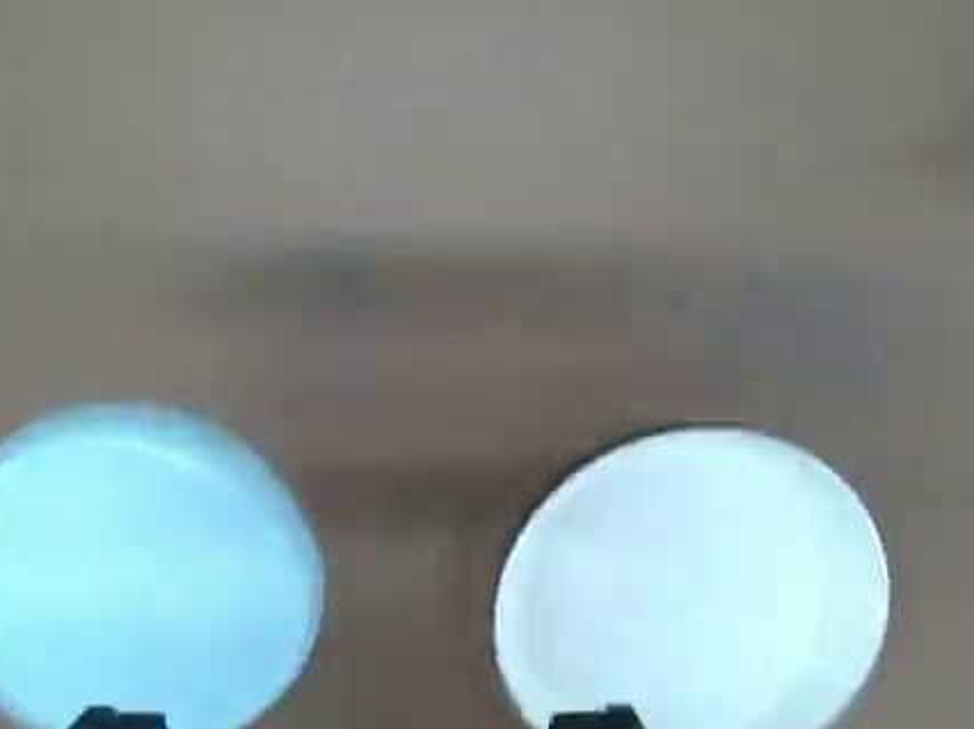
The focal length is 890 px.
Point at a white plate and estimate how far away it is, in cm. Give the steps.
Position in the image: (698, 579)
Edges: (519, 533), (872, 665)
Apparent span = √((872 − 519)² + (665 − 533)²) = 377 px
True span ≈ 18.6 cm
Distance from the camera = focal length × true span / apparent span = 890 × 18.6 / 377 = 43.9 cm
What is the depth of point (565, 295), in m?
0.395
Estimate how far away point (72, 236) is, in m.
0.388
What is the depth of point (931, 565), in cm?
43.3
